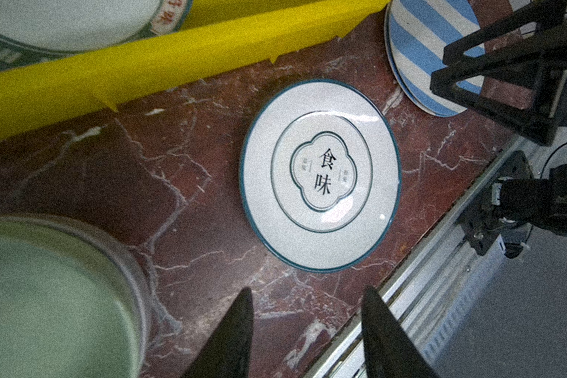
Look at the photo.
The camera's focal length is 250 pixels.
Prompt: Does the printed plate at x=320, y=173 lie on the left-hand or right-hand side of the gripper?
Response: right

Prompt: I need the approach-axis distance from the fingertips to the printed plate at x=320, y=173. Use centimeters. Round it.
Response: 19

